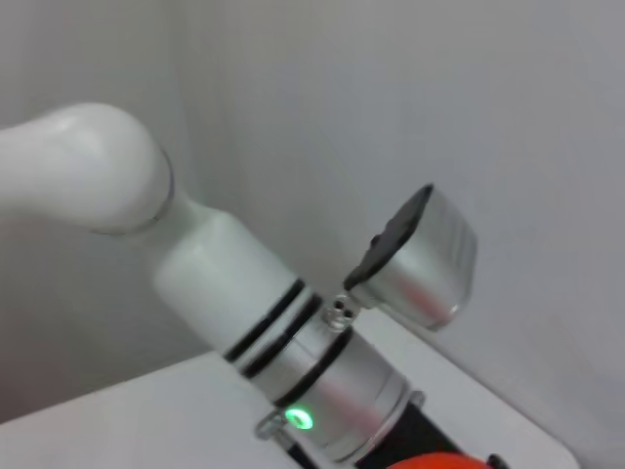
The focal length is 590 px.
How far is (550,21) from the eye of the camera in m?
0.429

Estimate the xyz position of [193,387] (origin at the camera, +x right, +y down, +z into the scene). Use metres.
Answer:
(-0.150, 0.182, 0.711)

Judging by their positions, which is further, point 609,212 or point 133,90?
point 133,90

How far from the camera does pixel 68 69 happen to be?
4.257ft

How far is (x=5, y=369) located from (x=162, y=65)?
85.2 centimetres

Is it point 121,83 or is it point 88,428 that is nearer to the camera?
point 88,428

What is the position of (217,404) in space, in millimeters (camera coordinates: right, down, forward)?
(-116, 191, 675)

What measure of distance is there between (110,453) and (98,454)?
1.4 centimetres

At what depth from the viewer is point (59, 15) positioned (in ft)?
4.042

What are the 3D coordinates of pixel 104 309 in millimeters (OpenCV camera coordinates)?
(-529, 181, 1465)

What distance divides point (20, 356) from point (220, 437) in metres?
1.081

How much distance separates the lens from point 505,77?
48.5 centimetres

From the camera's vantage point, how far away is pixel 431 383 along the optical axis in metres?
0.668

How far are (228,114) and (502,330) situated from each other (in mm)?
768

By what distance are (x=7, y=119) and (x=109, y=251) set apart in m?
0.355

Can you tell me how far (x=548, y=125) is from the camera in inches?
18.16

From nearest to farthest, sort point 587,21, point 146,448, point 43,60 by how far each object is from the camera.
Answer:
point 587,21
point 146,448
point 43,60

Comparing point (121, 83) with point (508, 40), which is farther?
point (121, 83)

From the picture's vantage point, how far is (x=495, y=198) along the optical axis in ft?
1.787

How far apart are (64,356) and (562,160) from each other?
1403mm

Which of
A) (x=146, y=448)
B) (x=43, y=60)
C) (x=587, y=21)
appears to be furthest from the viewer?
(x=43, y=60)

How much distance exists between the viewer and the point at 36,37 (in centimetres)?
123.6

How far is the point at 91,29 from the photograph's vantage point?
4.180 ft
